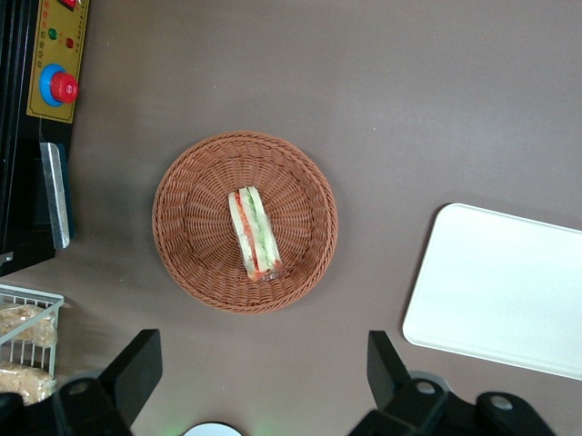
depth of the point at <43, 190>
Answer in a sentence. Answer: The camera depth at the point at <43, 190> is 534mm.
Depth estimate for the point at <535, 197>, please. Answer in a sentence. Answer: Looking through the camera, the point at <535, 197> is about 589mm away.
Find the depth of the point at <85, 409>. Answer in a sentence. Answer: The estimated depth of the point at <85, 409> from the camera is 94mm.
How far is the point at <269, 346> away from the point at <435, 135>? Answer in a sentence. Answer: The direct distance between the point at <269, 346> and the point at <435, 135> works out to 471mm.
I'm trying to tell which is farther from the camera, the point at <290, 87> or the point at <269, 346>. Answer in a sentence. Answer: Of the point at <290, 87> and the point at <269, 346>, the more remote from the camera is the point at <269, 346>.
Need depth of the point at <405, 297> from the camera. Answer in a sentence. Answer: From the lens, the point at <405, 297> is about 629mm away.
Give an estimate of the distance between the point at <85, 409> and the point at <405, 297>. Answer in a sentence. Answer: The direct distance between the point at <85, 409> and the point at <405, 297> works out to 598mm.
